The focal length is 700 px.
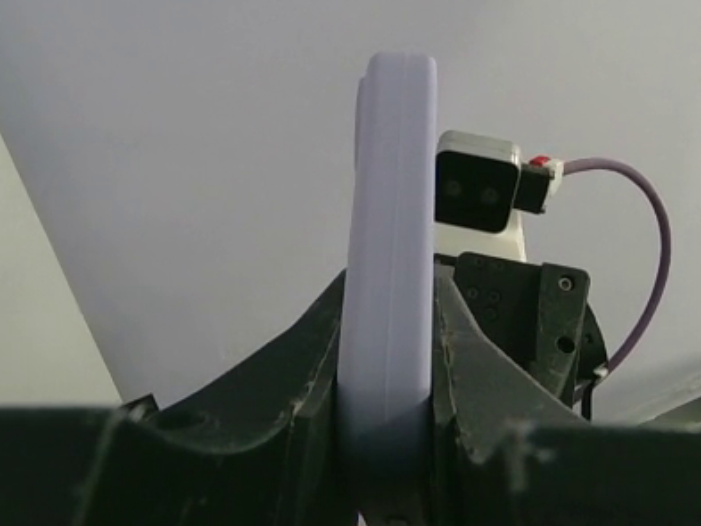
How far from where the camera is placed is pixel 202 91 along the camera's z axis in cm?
79.6

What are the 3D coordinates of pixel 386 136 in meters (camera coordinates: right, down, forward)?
(0.005, -0.019, 0.105)

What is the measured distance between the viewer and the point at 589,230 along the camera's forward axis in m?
0.87

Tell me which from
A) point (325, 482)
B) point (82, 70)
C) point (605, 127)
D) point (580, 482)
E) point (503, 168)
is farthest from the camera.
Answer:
point (605, 127)

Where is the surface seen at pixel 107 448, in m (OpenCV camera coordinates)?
(-0.012, 0.009, 0.038)

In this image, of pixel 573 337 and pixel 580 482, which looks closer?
pixel 580 482

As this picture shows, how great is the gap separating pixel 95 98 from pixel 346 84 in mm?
278

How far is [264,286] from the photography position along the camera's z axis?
84.5 centimetres

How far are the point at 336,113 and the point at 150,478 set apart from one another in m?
0.79

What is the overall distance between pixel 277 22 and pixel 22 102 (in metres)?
0.29

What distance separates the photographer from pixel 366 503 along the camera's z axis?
9.5 cm

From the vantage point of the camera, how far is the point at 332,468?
9.2 cm

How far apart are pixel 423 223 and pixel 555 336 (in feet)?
0.68

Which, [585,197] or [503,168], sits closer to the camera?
[503,168]

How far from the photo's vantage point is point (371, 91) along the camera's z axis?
110mm

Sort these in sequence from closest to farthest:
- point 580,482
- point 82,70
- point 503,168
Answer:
point 580,482, point 503,168, point 82,70

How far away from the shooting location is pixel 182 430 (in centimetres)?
7.2

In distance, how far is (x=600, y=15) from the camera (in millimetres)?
812

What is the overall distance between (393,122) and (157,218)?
0.75 metres

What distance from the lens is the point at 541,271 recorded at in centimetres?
30.9

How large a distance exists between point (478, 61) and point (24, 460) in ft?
2.74

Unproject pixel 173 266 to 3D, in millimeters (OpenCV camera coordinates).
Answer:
(-201, 3, 833)

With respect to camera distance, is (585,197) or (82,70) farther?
(585,197)
